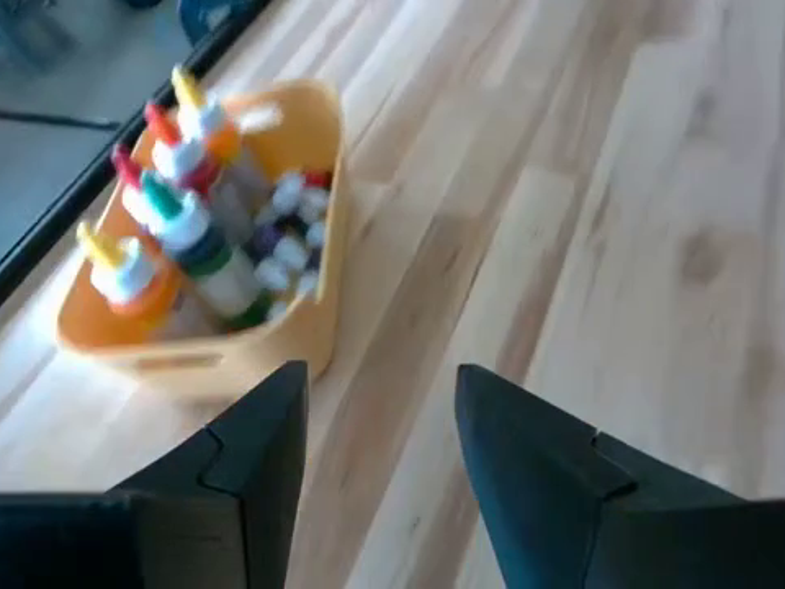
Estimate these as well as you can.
how far to the orange tray at (201,367) from the fingertips
[A] 17.7 cm
[B] 8.2 cm
[A] 17.7 cm

How far ahead, along the approach direction, is the white cap at (126,280) from the gripper fingers?
[A] 15.3 cm
[B] 51.7 cm
[C] 95.0 cm
[D] 28.1 cm
[A] 15.3 cm

Could you work out how far sideways the hand needs to shift to line up with the white cap at (126,280)?
[A] left 11.7 cm
[B] right 11.7 cm
[A] left 11.7 cm

